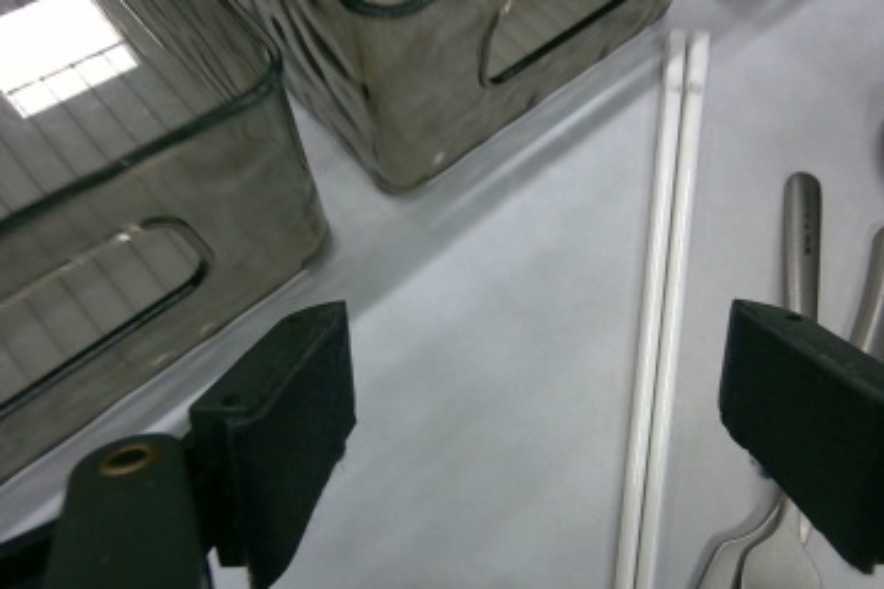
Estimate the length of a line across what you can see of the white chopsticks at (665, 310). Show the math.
Physical size ≈ 1.4 cm
Opposite edges: (642, 308), (681, 312)
Apparent size = √((681 - 642)² + (312 - 308)²) = 39 px
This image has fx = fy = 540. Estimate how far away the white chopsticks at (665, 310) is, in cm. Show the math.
Distance from the camera = focal length · physical size / apparent size = 540 · 1.4 / 39 = 19.4 cm
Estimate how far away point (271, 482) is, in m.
0.068
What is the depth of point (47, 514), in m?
0.138
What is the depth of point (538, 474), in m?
0.156
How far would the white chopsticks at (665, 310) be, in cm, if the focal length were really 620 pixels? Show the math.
Distance from the camera = focal length · physical size / apparent size = 620 · 1.4 / 39 = 22.3 cm
